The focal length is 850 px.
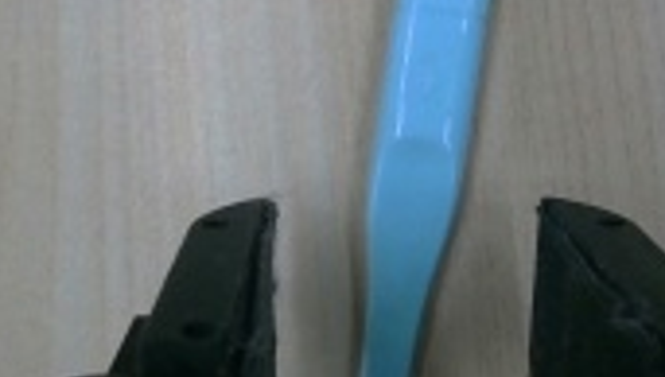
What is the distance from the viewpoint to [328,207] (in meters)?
0.12

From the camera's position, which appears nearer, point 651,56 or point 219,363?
point 219,363

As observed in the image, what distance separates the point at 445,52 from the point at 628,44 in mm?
26

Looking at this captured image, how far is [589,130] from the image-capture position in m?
0.12

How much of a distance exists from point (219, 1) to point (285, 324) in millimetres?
50

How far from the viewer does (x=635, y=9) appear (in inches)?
4.74

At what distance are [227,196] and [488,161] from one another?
1.53 inches

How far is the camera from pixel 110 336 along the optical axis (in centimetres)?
12.8

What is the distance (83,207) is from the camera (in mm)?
130

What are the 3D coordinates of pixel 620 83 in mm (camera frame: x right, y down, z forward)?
(41, -15, 120)

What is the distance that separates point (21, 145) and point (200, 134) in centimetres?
2.9

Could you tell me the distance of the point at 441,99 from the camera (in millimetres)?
119

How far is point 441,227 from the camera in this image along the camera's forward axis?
0.393 feet

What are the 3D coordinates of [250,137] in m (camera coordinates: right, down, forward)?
(-0.012, -0.008, 0.127)

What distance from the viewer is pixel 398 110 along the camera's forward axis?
0.393 feet

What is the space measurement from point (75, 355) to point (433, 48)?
0.07 metres

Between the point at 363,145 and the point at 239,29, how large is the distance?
0.03 metres

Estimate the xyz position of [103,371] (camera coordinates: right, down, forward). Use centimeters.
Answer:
(-3.5, 2.8, 12.8)

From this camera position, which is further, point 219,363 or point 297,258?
point 297,258

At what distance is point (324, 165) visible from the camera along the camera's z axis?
0.12 meters

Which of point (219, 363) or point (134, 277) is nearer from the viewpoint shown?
point (219, 363)
